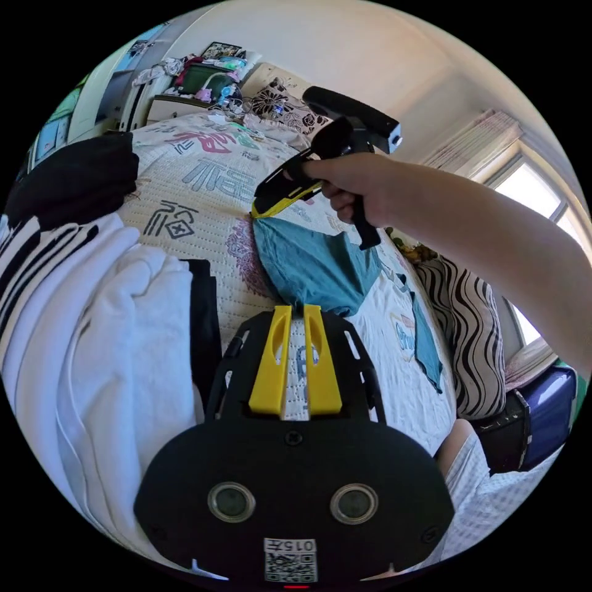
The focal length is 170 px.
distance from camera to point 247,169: 13.0 in
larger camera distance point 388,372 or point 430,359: Point 430,359
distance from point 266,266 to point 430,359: 20.7 in
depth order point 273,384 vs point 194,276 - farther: Point 194,276
